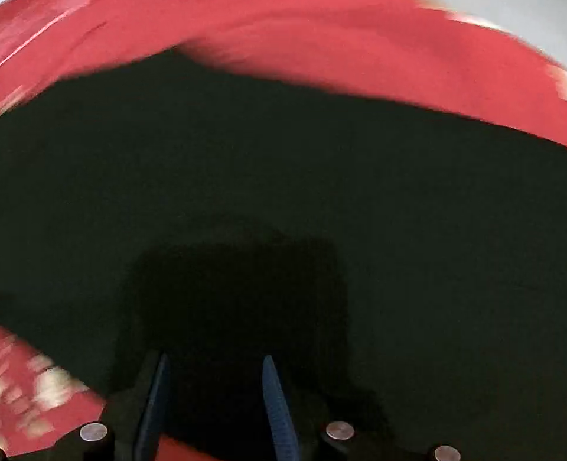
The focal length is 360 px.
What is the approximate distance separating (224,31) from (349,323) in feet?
0.746

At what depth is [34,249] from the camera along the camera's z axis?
20.5 centimetres

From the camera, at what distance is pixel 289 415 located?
8.2 centimetres

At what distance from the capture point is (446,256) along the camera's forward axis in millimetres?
148

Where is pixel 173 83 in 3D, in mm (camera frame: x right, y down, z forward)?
(-70, -102, 225)

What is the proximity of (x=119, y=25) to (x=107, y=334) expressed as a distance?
0.936ft

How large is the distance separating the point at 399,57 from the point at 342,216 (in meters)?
0.133

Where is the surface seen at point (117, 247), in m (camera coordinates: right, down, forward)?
(-0.092, 0.009, 0.188)

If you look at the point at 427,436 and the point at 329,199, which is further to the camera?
the point at 329,199

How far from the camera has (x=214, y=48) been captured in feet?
0.788

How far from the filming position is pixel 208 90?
0.217 metres

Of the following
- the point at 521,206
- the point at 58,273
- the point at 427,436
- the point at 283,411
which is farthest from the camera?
the point at 58,273

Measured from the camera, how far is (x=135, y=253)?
0.604 ft

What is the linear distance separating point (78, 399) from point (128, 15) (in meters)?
0.338

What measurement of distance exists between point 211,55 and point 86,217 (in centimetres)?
14.1

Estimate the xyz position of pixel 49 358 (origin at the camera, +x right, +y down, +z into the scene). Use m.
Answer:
(-0.142, 0.078, 0.180)

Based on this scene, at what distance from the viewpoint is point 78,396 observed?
17.2cm

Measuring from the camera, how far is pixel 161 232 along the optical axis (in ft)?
0.604

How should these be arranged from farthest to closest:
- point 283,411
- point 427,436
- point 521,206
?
point 521,206 > point 427,436 > point 283,411

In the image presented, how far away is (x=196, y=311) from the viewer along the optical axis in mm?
172

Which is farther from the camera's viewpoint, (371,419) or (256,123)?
(256,123)

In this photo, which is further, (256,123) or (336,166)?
(256,123)

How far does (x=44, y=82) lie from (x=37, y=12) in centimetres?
23.4
